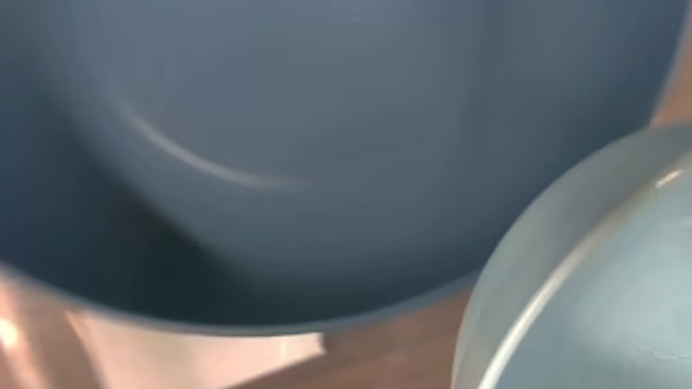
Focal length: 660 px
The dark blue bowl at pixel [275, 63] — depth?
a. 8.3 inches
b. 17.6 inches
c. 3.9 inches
a
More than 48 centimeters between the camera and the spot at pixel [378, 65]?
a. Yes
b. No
b
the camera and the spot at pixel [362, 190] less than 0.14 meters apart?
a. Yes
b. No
b
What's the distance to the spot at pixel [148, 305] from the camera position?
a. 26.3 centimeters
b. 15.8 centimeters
b
